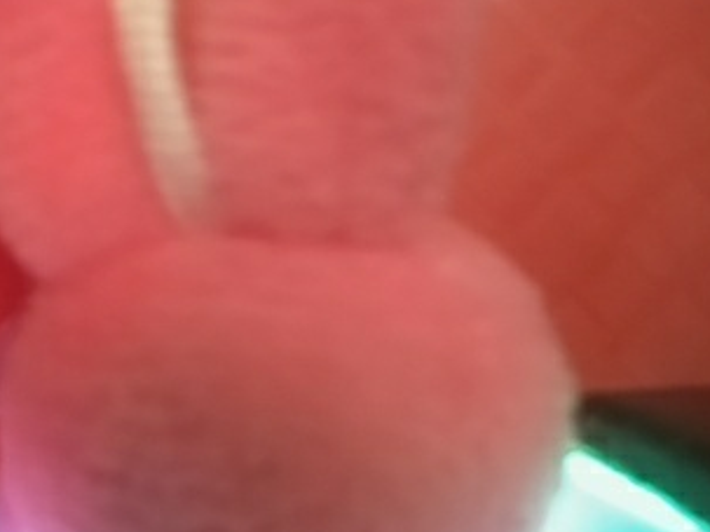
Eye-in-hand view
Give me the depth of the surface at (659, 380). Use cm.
8 cm
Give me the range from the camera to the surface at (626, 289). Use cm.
8 cm
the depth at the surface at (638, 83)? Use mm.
77 mm
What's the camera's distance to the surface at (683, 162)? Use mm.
79 mm
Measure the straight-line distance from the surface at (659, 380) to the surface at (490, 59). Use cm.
4 cm
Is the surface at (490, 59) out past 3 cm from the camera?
Yes
